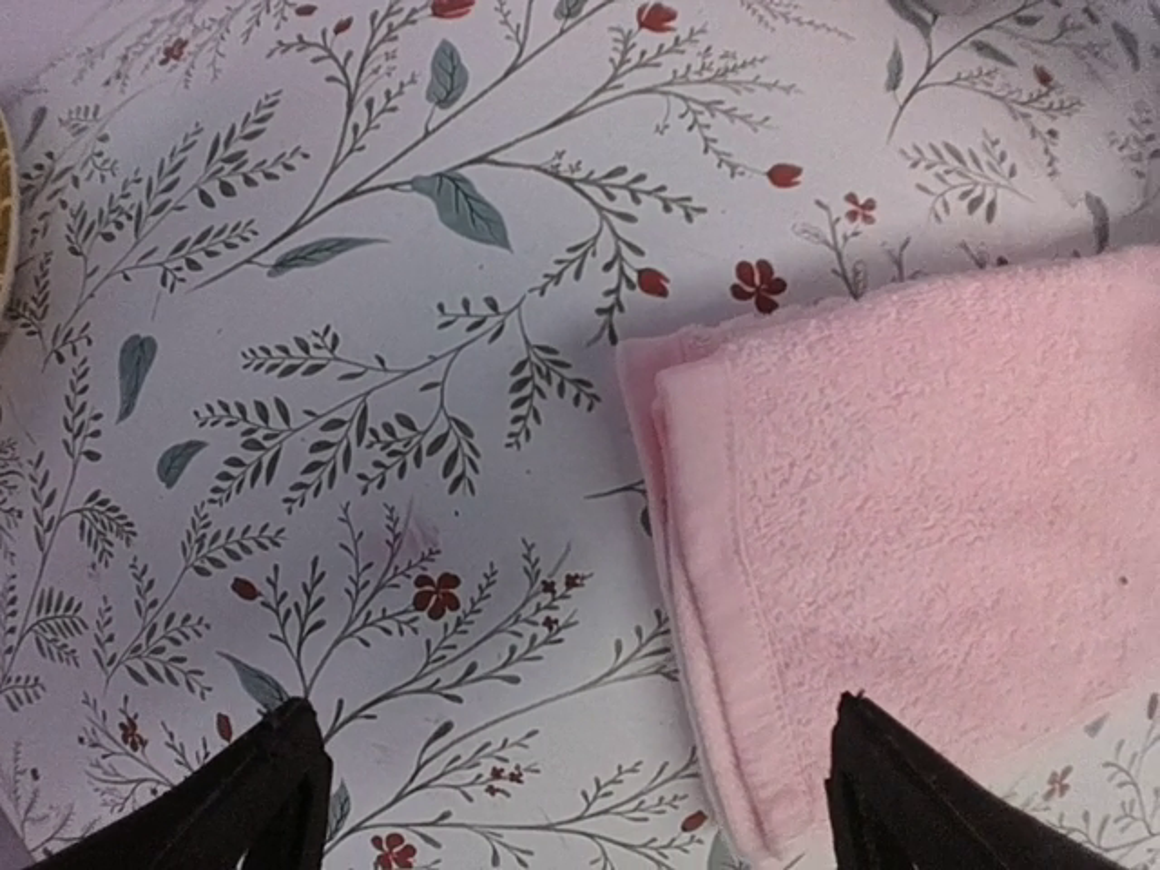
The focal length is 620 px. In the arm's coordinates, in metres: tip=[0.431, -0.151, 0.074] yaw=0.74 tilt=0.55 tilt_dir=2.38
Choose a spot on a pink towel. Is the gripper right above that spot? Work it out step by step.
Pink towel: pixel (903, 484)
Going straight down, the gripper lands at: (587, 640)
Error right in the picture ≈ 0.087 m
Error up in the picture ≈ 0.041 m
Picture right, in the arm's axes = (cos(yaw), sin(yaw)) = (cos(0.74), sin(0.74)) = (0.738, 0.674)
Picture up, in the arm's axes = (-sin(yaw), cos(yaw)) = (-0.674, 0.738)
Move = error right * picture right + error up * picture up = 0.087 * (0.738, 0.674) + 0.041 * (-0.674, 0.738) = (0.037, 0.089) m
Goal = tip + move = (0.431, -0.151) + (0.037, 0.089) = (0.468, -0.062) m
Length of the move = sqrt(0.037^2 + 0.089^2) = 0.096 m
Lined up (within 0.02 m)? 0.096 >= 0.02, so no
